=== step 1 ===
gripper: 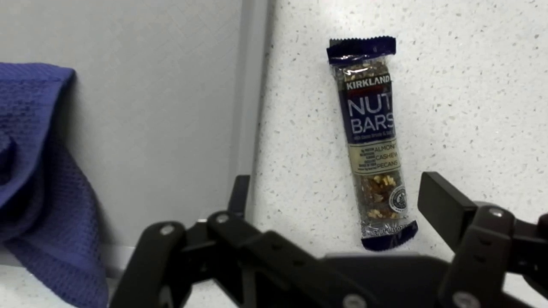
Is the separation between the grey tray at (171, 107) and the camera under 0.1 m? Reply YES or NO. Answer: NO
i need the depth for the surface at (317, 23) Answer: 0.226 m
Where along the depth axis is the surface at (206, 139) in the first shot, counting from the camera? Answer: 0.241 m
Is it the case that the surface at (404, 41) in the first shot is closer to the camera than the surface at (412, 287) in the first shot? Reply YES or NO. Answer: NO
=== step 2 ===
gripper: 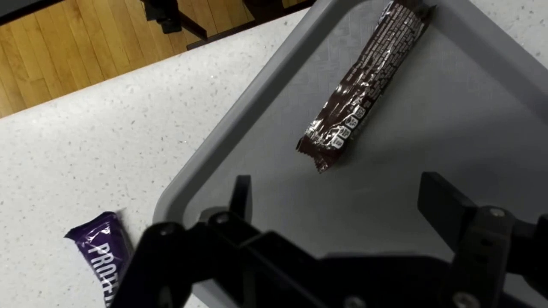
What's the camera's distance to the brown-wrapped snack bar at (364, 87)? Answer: 0.213 m
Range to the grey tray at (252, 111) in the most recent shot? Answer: 0.243 m
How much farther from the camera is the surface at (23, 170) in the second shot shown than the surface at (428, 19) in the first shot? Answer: 0.065 m
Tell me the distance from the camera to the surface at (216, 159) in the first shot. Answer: 0.244 m
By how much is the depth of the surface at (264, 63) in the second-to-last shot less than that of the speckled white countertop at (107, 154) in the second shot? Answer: 0.044 m
